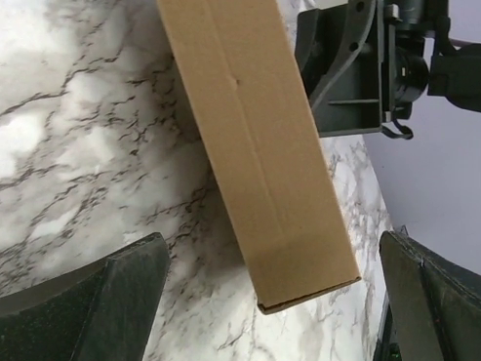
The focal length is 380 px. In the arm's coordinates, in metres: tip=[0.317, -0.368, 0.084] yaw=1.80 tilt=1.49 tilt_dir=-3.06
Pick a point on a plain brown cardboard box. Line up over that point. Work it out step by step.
Plain brown cardboard box: pixel (222, 20)
Going straight down, the gripper lands at: (145, 270)
Gap right in the image ≈ -0.040 m, ignoring height (the point only appears right of the landing spot because of the viewpoint)
Gap up in the image ≈ 0.090 m
Image right, in the arm's axes = (cos(yaw), sin(yaw)) = (cos(1.80), sin(1.80)) = (-0.227, 0.974)
Image up, in the arm's axes = (-sin(yaw), cos(yaw)) = (-0.974, -0.227)
Move = gap right × image right + gap up × image up = -0.040 × (-0.227, 0.974) + 0.090 × (-0.974, -0.227) = (-0.079, -0.059) m
Goal = tip + move = (0.317, -0.368) + (-0.079, -0.059) = (0.238, -0.427) m
Length of the move = √((-0.079)² + (-0.059)²) = 0.099 m
Lined up to begin with (within 0.02 m)? 0.099 ≥ 0.02, so no
